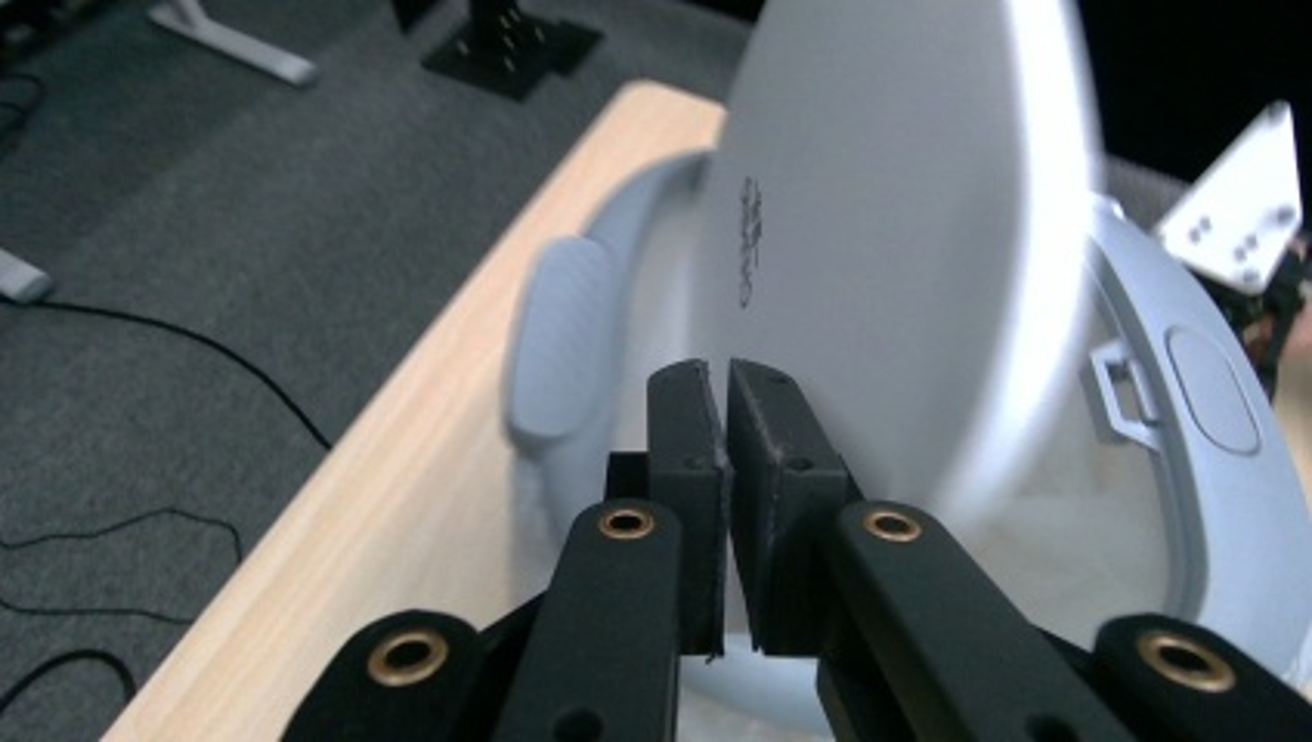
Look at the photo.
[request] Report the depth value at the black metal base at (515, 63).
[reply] 1.680m
